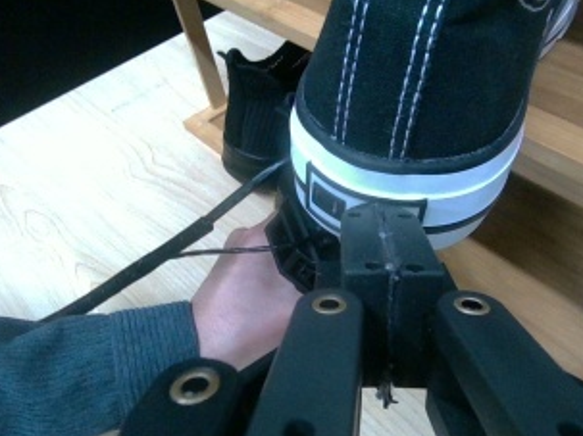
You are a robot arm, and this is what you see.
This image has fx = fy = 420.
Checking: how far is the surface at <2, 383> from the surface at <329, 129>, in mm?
213

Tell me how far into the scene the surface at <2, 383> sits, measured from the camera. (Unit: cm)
22.8

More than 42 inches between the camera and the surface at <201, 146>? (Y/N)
N

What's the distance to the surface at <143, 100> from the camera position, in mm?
527

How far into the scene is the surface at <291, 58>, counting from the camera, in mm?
368

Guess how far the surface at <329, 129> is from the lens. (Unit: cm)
14.6

